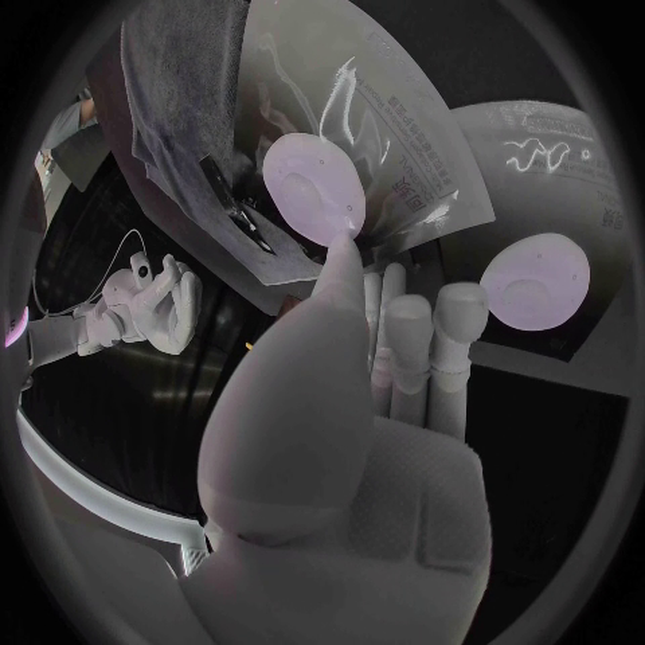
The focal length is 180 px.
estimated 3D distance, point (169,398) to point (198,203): 136.9 cm
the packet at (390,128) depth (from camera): 6.2 cm
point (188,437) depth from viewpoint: 110.3 cm
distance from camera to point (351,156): 8.2 cm
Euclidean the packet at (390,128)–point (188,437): 172.7 cm
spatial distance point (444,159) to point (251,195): 15.0 cm
